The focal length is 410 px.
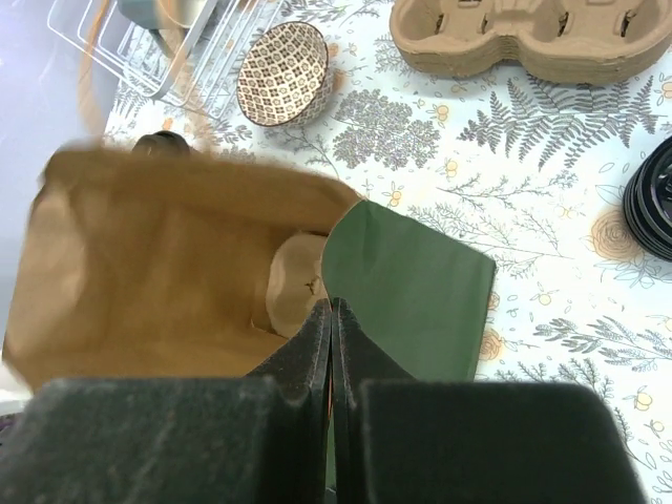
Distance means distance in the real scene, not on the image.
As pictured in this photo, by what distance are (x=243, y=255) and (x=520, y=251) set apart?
24.0 centimetres

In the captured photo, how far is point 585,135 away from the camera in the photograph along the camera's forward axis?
0.35m

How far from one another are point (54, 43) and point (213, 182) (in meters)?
0.57

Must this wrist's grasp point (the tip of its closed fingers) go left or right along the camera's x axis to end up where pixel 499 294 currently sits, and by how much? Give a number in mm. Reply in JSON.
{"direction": "right", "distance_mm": 146}

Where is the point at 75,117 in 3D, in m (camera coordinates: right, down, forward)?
(-0.430, -0.230, 0.671)

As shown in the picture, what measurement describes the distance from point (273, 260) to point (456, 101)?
24.0cm

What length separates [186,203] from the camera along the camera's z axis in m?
0.28

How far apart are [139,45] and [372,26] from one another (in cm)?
42.1

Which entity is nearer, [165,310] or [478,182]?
[165,310]

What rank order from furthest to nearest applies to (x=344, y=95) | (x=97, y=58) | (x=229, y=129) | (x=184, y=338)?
(x=97, y=58) → (x=229, y=129) → (x=344, y=95) → (x=184, y=338)

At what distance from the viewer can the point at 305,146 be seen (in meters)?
0.48

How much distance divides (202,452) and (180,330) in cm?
30.0

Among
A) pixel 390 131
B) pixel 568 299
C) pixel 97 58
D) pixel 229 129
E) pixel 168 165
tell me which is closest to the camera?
pixel 168 165

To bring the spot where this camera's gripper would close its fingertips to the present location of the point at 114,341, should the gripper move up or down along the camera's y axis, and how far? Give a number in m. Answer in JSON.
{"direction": "down", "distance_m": 0.038}

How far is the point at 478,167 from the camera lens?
389 mm

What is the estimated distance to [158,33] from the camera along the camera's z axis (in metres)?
0.58

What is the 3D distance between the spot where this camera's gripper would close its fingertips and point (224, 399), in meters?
0.12

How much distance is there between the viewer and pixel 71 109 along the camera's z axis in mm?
664

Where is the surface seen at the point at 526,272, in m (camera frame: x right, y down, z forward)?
(0.166, 0.014, 0.359)

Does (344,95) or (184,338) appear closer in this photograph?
(184,338)

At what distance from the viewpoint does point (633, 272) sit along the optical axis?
32.3 cm

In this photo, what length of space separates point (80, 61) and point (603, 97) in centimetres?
73.3

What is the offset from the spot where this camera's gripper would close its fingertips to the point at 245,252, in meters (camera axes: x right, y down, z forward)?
(-0.072, -0.022, 0.184)

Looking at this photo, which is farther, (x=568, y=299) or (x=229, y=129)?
(x=229, y=129)

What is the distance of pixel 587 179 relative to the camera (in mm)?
346

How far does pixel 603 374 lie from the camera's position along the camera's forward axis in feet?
1.06

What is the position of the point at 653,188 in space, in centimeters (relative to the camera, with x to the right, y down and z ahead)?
(20.6, -4.4, 26.4)
